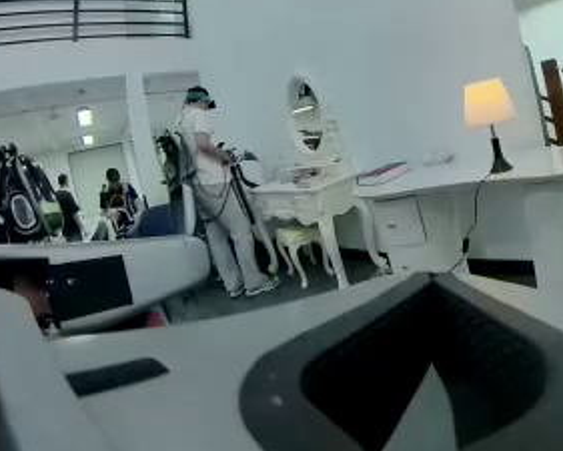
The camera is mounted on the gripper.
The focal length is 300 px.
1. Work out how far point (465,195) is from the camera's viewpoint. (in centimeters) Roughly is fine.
153 cm
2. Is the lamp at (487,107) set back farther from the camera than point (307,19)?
No
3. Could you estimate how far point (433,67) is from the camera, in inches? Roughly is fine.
54 in
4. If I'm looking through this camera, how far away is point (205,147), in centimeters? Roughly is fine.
231 cm
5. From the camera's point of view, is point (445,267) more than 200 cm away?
No
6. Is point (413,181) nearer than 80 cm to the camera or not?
No
